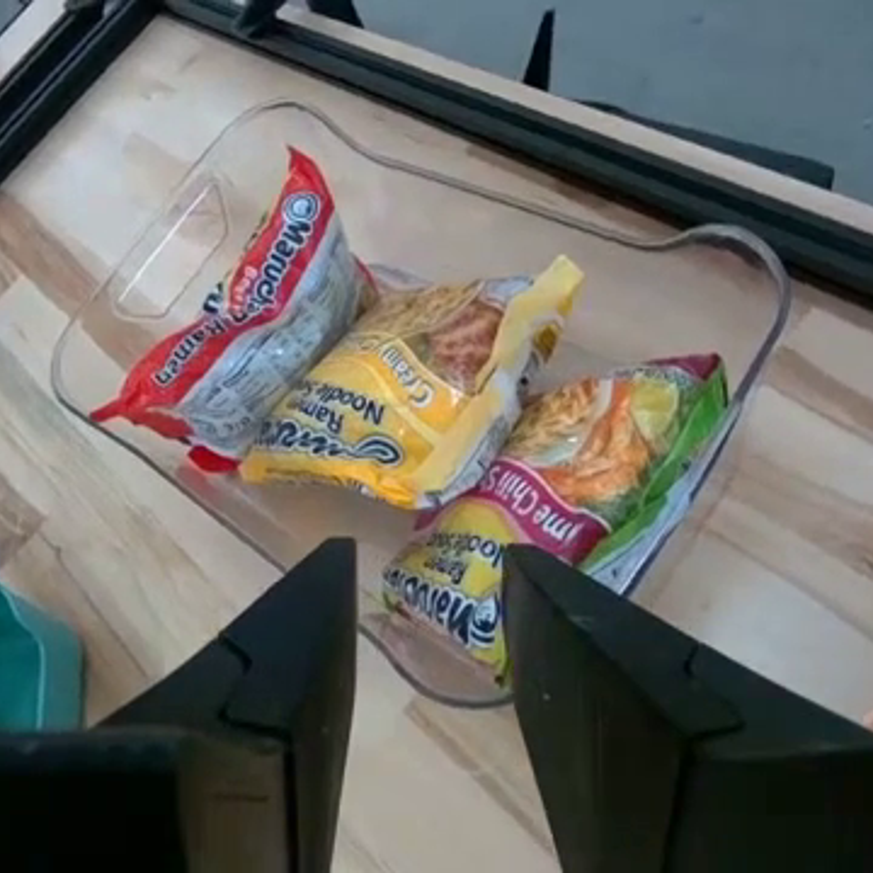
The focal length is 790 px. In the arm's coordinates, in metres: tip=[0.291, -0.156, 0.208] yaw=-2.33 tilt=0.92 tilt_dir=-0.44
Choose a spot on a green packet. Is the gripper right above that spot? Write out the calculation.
Green packet: pixel (663, 498)
Going straight down, the gripper lands at: (620, 752)
Error right in the image ≈ 0.032 m
Error up in the image ≈ 0.056 m
Image right, in the arm's axes = (cos(yaw), sin(yaw)) = (cos(-2.33), sin(-2.33)) = (-0.688, -0.725)
Image up, in the arm's axes = (-sin(yaw), cos(yaw)) = (0.725, -0.688)
Move = error right · image right + error up · image up = 0.032 · (-0.688, -0.725) + 0.056 · (0.725, -0.688) = (0.019, -0.062) m
Target = tip + move = (0.291, -0.156) + (0.019, -0.062) = (0.310, -0.218) m
Distance to move = √(0.019² + (-0.062)²) = 0.065 m
Lined up (within 0.02 m)? 0.065 ≥ 0.02, so no
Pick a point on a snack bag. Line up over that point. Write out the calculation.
Snack bag: pixel (389, 425)
Going straight down, the gripper lands at: (620, 752)
Error right in the image ≈ -0.057 m
Error up in the image ≈ 0.106 m
Image right, in the arm's axes = (cos(yaw), sin(yaw)) = (cos(-2.33), sin(-2.33)) = (-0.688, -0.725)
Image up, in the arm's axes = (-sin(yaw), cos(yaw)) = (0.725, -0.688)
Move = error right · image right + error up · image up = -0.057 · (-0.688, -0.725) + 0.106 · (0.725, -0.688) = (0.116, -0.032) m
Target = tip + move = (0.291, -0.156) + (0.116, -0.032) = (0.407, -0.188) m
Distance to move = √(0.116² + (-0.032)²) = 0.120 m
Lined up to begin with (within 0.02 m)? 0.120 ≥ 0.02, so no
